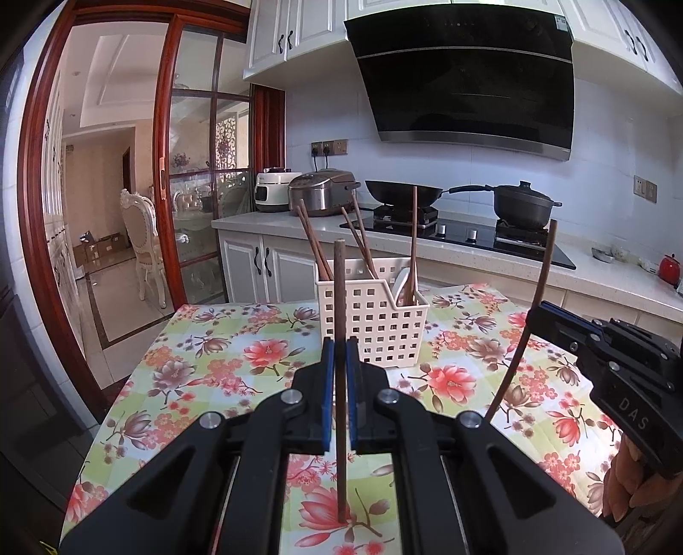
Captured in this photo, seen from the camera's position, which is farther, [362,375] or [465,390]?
[465,390]

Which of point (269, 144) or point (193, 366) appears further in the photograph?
point (269, 144)

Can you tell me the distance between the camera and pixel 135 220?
1740 mm

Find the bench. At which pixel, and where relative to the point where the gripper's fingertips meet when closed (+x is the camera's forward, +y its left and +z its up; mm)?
(205, 354), offset (264, 230, -92)

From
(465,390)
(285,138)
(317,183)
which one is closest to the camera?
(465,390)

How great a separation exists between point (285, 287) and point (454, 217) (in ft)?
2.747

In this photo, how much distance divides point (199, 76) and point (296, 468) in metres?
1.779

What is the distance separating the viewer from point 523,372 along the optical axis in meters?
0.335

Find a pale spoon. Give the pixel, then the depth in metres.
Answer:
(401, 284), 0.381 metres

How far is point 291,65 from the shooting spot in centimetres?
101.3

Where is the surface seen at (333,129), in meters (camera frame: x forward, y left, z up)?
(1.355, 0.043, 0.875)

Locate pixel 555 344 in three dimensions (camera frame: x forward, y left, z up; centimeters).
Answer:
(11.4, -12.7, -3.8)

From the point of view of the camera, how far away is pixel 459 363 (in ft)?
1.235

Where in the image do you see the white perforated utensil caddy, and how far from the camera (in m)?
(376, 316), 0.333 m

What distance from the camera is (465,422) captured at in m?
0.062

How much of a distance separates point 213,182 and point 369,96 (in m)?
1.001

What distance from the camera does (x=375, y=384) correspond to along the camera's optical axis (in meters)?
0.088

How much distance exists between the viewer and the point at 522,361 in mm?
360

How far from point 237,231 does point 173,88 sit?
947mm

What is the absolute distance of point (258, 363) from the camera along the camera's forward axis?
15.24 inches
